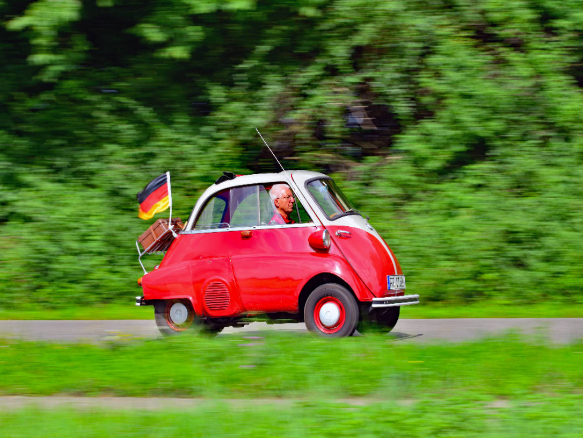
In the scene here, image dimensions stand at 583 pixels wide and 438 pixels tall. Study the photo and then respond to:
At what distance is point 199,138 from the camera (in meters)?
27.5

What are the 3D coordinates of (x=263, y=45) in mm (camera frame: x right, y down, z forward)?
(-468, -2868, 27456)

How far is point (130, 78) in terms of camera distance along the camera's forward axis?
2838 centimetres

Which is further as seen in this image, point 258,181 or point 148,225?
point 148,225

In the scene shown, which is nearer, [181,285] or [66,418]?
[66,418]

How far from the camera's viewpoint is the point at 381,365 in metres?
13.7

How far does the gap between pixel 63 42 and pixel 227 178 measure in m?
9.94

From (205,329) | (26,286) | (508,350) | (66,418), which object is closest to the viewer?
(66,418)

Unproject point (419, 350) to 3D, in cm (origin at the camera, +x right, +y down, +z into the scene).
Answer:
(116, 119, 1504)

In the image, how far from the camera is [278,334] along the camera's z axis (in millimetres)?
16747

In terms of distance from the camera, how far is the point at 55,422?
1076 centimetres

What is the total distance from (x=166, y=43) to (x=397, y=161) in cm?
429

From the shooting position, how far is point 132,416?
11.0 metres

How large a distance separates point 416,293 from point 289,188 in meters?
6.60

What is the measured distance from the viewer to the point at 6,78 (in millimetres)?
28596

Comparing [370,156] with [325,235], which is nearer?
[325,235]

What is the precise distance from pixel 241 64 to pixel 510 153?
4.95 metres

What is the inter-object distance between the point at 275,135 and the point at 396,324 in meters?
8.96

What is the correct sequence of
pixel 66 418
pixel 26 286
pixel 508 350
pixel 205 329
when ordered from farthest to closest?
1. pixel 26 286
2. pixel 205 329
3. pixel 508 350
4. pixel 66 418

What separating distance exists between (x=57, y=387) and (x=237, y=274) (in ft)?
13.5

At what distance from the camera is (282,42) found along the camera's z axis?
27.5m

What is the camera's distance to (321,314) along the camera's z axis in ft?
54.5

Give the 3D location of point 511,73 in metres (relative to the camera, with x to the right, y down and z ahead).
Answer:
(3.53, -2.34, 26.59)
